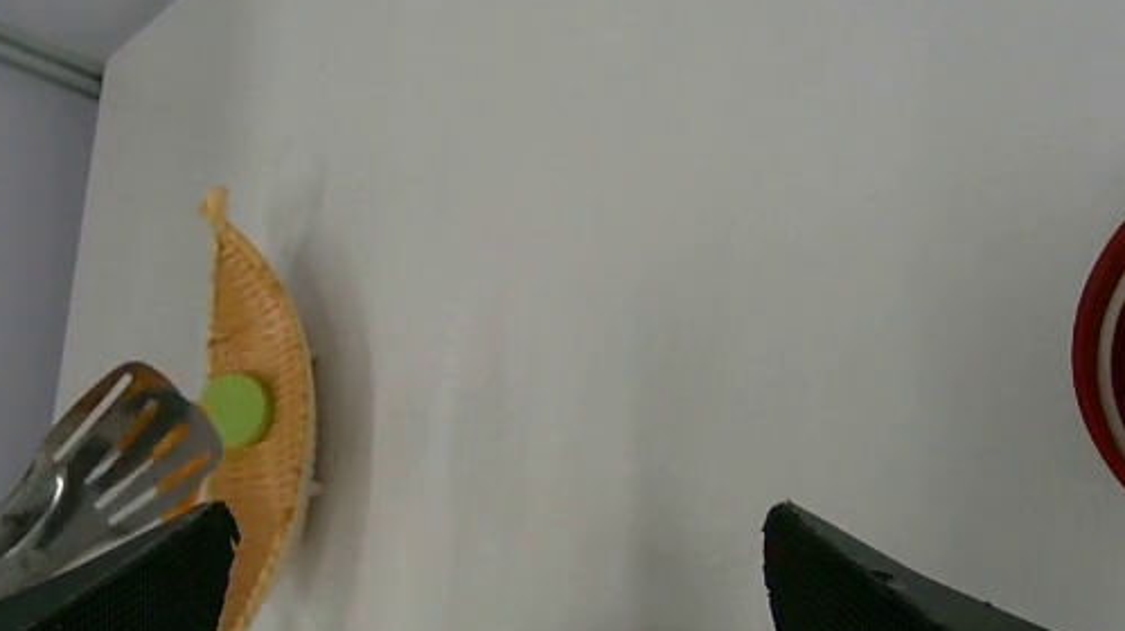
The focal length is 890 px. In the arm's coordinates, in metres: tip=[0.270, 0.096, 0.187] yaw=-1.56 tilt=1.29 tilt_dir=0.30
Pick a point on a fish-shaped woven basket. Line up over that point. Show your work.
Fish-shaped woven basket: pixel (260, 478)
Going straight down, the gripper lands at: (893, 584)
Offset right in the image ≈ -0.349 m
Offset up in the image ≈ 0.079 m
Image right, in the arm's axes = (cos(yaw), sin(yaw)) = (cos(-1.56), sin(-1.56)) = (0.011, -1.000)
Image up, in the arm's axes = (-sin(yaw), cos(yaw)) = (1.000, 0.011)
Move = offset right · image right + offset up · image up = -0.349 · (0.011, -1.000) + 0.079 · (1.000, 0.011) = (0.075, 0.350) m
Target = tip + move = (0.270, 0.096) + (0.075, 0.350) = (0.345, 0.446) m
Distance to move = √(0.075² + 0.350²) = 0.358 m
Lined up before moving (within 0.02 m)? 0.358 ≥ 0.02, so no
